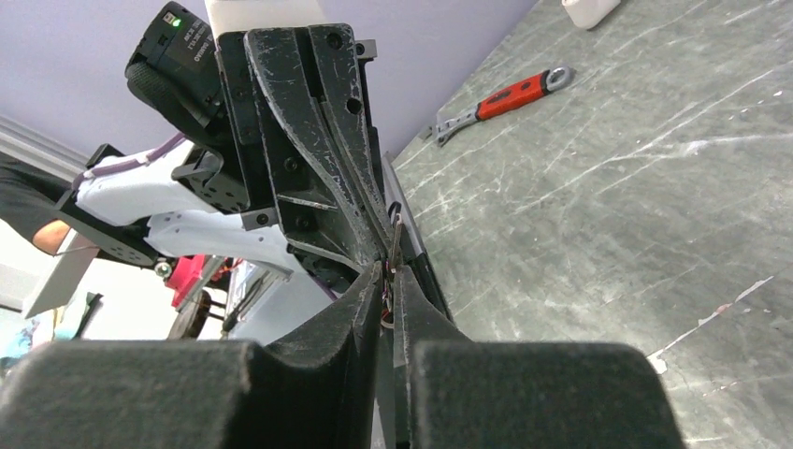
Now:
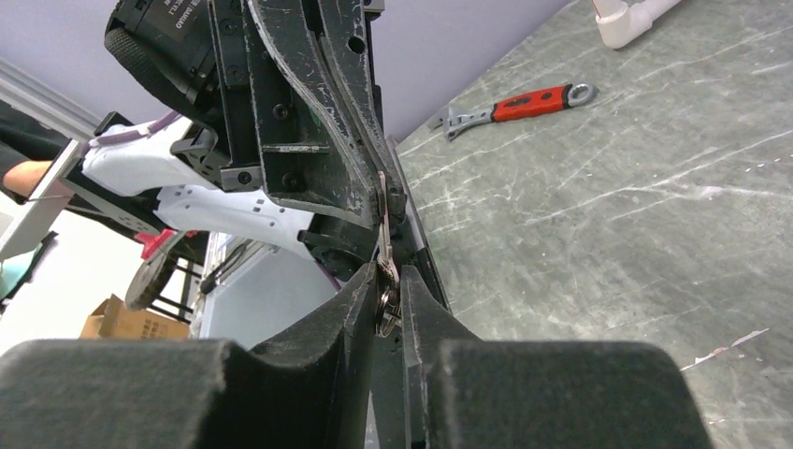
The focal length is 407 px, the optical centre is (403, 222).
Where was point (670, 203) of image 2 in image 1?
[656, 165]
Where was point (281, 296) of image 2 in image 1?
[294, 322]
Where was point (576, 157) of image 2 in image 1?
[560, 139]
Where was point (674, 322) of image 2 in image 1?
[672, 285]
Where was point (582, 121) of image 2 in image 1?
[562, 103]
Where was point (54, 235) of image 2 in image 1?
[99, 297]
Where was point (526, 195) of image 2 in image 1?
[515, 184]
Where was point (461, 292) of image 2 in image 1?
[459, 290]
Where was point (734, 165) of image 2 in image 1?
[717, 115]
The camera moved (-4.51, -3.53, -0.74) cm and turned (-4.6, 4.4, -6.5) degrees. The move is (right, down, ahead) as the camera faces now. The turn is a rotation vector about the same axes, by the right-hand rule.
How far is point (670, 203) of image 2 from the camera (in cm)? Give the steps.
Match in image 1: (656, 165)
Lens distortion: small
Without the rotation = (656, 165) rotated by (4.6, -4.4, 6.5) degrees = (624, 161)
Shift in x = 624 - 670 = -46 px
Pixels from centre = 624 - 403 = 221 px
Depth = (focal length * move right - pixels from centre * move ahead) / shift = (407 * (-4.51) - 221 * (-0.74)) / (-46) = (-1835.57 - (-163.54)) / (-46) = -1672.03 / (-46) = 36.3 cm
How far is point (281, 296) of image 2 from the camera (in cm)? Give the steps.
Match in image 1: (294, 322)
Lens distortion: small
Without the rotation = (294, 322) rotated by (4.6, -4.4, 6.5) degrees = (253, 275)
Shift in x = 253 - 281 = -28 px
Pixels from centre = 253 - 403 = -150 px
Depth = (focal length * move right - pixels from centre * move ahead) / shift = (407 * (-4.51) - (-150) * (-0.74)) / (-28) = (-1835.57 - 111) / (-28) = -1946.57 / (-28) = 69.5 cm
